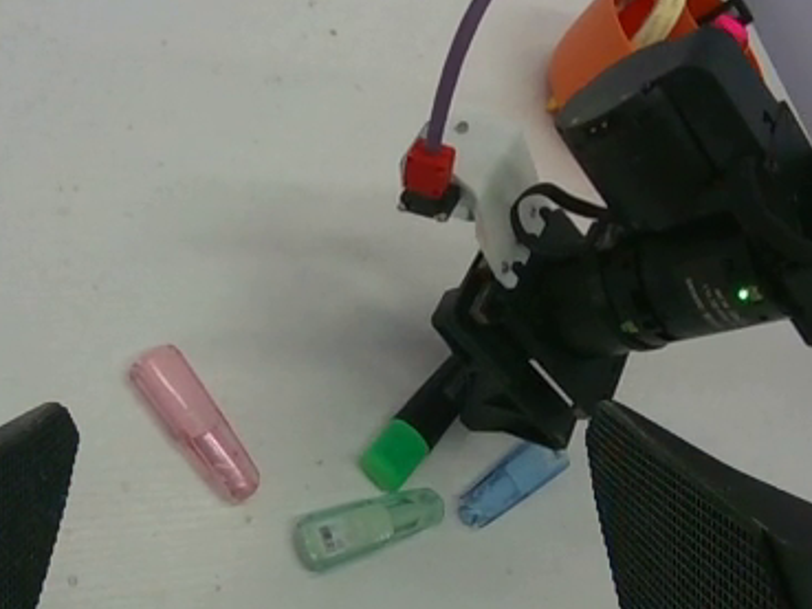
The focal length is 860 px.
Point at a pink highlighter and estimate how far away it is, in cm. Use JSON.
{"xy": [161, 374], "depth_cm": 41.6}
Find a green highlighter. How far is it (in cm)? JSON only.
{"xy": [425, 418], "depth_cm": 46.4}
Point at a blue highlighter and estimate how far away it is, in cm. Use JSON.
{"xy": [527, 467], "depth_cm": 49.0}
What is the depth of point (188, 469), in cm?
41.2
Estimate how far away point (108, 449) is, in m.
0.399
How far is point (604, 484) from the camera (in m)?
0.141
